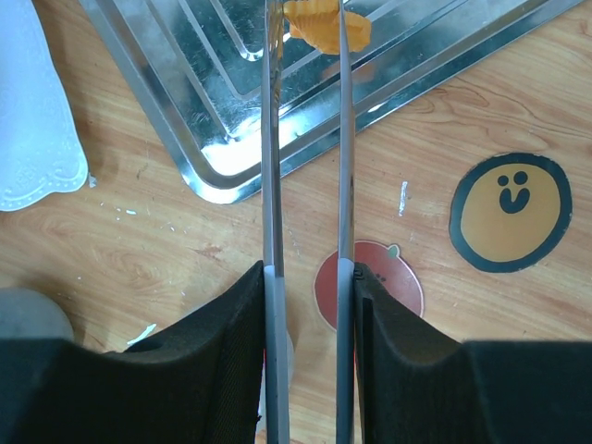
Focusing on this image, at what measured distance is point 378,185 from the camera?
0.29 meters

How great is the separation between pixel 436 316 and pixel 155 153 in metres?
0.26

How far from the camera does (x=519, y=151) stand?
0.27m

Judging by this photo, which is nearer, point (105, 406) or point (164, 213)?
point (105, 406)

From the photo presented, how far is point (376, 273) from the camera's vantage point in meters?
0.30

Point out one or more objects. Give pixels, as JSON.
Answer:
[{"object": "orange pastry", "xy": [320, 23]}]

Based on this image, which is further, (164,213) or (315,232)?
(164,213)

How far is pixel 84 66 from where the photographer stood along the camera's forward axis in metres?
0.33

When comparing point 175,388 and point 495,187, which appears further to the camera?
point 495,187

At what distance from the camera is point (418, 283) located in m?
0.30

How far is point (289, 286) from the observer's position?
32.1cm

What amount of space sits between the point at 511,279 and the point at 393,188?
0.11 metres

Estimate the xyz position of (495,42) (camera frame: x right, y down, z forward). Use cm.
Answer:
(13.5, -12.2, 25.7)

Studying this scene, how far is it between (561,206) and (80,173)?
0.36 meters

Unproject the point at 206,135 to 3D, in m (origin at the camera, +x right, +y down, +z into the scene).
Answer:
(-0.068, -0.067, 0.314)

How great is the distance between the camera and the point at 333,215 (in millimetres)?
304

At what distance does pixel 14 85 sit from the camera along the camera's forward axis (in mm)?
338

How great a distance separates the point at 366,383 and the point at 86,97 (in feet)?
1.07
